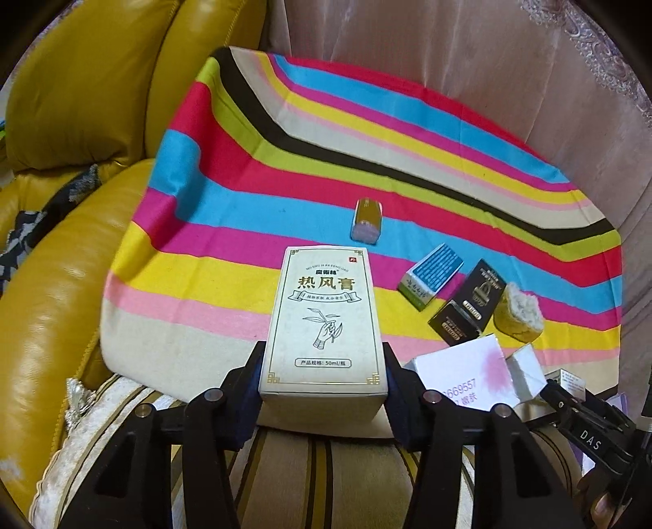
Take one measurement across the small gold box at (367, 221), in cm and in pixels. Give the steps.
Actual size ≈ 2.8 cm
Endpoints: (353, 218), (381, 224)
Size in the image = sqrt((381 - 353)^2 + (224 - 218)^2) = 29 px
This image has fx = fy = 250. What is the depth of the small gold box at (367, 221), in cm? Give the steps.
Distance = focal length * actual size / size in the image = 250 * 2.8 / 29 = 24.1 cm
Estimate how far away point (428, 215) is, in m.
0.310
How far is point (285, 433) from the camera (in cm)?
14.1
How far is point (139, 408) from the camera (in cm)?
6.1
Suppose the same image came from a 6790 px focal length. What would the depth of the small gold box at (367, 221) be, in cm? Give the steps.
Distance = focal length * actual size / size in the image = 6790 * 2.8 / 29 = 655.6 cm
